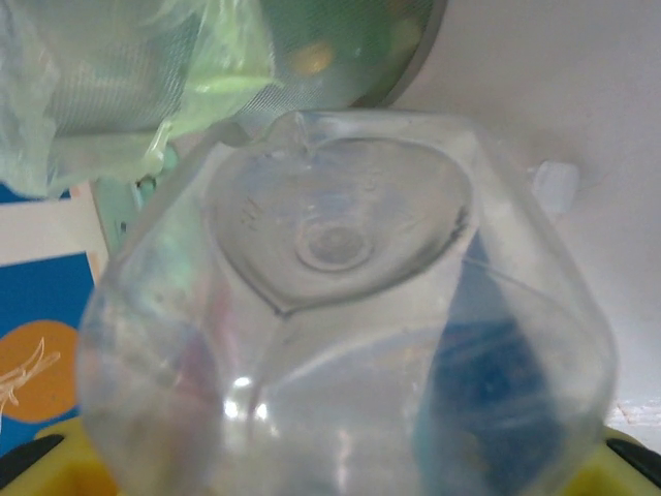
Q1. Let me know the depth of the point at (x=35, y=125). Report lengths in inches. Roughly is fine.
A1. 6 in

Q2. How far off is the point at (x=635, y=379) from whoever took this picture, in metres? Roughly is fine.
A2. 0.26 m

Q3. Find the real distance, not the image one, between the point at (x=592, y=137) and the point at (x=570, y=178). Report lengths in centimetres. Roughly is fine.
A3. 4 cm

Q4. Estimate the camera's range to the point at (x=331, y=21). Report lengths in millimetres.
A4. 235 mm

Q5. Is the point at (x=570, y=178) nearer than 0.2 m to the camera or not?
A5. No

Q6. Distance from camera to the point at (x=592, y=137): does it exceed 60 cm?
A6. No

